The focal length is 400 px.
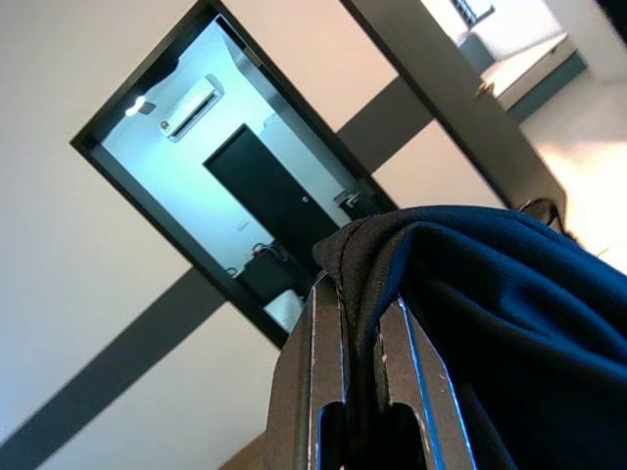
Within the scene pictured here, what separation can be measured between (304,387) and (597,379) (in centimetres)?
6.0

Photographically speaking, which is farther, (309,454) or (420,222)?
(420,222)

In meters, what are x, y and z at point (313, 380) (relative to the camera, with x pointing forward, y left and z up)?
(0.066, 0.001, -0.024)

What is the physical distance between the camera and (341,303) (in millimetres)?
83

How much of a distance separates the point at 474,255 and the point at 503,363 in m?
0.024

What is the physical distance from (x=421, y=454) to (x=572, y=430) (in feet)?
0.152

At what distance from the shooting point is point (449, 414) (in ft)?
0.208

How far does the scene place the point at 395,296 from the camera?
0.268 ft

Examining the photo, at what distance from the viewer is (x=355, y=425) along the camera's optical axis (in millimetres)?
71

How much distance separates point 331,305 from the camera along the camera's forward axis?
8.2cm

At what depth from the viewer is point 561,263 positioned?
96 mm

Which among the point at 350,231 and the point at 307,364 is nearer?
the point at 307,364

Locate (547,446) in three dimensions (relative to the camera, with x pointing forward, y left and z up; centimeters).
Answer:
(8.8, -5.0, -4.7)

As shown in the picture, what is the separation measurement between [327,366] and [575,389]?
0.178 feet

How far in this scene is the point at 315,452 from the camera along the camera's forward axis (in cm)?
6.1

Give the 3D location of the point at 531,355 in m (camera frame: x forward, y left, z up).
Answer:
(0.083, -0.044, -0.025)

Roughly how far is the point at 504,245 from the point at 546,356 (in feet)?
0.089

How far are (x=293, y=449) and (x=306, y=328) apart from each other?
24mm

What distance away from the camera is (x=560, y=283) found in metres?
0.096

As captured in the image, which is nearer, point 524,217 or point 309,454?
point 309,454

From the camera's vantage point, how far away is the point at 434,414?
0.206 feet
